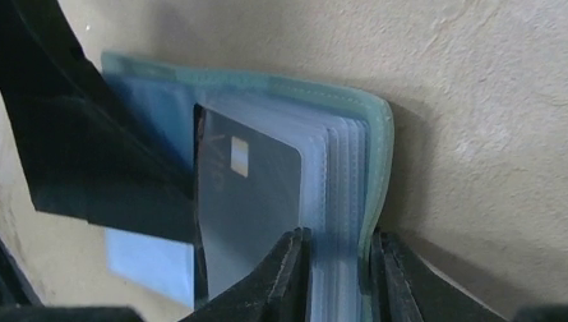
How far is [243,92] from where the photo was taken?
0.588 feet

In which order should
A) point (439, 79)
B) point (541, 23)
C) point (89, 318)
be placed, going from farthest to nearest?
point (439, 79) → point (541, 23) → point (89, 318)

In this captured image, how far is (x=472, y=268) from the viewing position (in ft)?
0.467

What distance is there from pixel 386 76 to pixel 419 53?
12 mm

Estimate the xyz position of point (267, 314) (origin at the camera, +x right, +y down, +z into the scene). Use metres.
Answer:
(-0.002, 0.024, 0.088)

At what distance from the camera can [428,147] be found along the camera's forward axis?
0.144 meters

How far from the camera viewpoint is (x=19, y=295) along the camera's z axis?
0.430 m

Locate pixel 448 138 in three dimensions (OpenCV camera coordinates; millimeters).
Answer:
(42, -6, 139)

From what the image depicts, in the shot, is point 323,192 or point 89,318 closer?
point 89,318

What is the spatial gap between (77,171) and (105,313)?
0.173 m

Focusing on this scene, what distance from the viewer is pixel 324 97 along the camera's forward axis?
0.525ft

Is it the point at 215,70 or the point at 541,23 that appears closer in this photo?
the point at 541,23

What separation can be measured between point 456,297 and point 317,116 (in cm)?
6.9

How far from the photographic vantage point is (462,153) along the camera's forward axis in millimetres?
137

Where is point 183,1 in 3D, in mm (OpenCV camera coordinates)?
(-37, -60, 209)

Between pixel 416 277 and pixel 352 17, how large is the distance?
79 mm

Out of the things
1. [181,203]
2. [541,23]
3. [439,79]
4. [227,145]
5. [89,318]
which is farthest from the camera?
[181,203]

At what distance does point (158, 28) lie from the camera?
0.737 feet

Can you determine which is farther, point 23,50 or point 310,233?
point 23,50

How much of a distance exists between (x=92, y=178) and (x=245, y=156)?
66mm

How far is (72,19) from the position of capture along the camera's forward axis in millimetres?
278

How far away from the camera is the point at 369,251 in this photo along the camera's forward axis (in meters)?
0.146

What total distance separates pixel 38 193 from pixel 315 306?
11.8 centimetres
